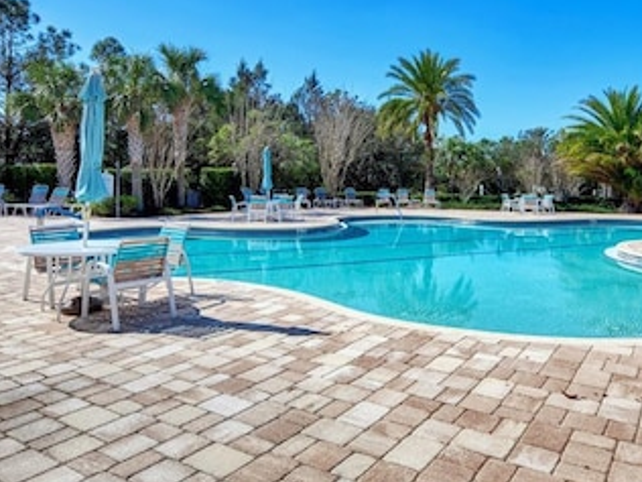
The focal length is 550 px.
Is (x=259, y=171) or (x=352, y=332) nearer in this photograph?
(x=352, y=332)

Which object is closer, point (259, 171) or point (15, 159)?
point (259, 171)

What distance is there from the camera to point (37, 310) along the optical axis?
617 centimetres

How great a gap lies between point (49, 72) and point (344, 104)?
39.0 feet

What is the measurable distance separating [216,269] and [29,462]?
24.9ft

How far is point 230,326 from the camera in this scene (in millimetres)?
5341

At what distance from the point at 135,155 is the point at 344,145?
9.40 m

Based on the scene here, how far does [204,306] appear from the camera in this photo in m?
6.18

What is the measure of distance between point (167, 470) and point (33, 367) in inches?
81.0

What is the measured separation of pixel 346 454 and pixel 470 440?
65 centimetres

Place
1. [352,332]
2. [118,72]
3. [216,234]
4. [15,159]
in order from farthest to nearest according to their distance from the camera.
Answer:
[15,159], [118,72], [216,234], [352,332]

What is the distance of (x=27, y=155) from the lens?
29.5 meters

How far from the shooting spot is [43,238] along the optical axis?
6558mm

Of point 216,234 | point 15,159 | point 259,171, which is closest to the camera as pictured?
point 216,234

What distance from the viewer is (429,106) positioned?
24178 mm

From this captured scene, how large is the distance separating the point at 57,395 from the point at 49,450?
2.63 ft

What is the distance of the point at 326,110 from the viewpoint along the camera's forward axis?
26118 millimetres

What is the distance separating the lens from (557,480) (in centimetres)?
253

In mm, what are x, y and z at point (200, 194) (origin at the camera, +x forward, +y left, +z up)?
(23787, 4903, 2114)

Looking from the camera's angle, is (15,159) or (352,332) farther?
(15,159)

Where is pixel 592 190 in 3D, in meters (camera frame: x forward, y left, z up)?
(27.65, -14.49, 2.73)

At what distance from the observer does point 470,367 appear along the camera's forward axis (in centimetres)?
406

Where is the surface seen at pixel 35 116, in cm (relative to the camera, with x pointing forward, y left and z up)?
(2063, 1004, 458)
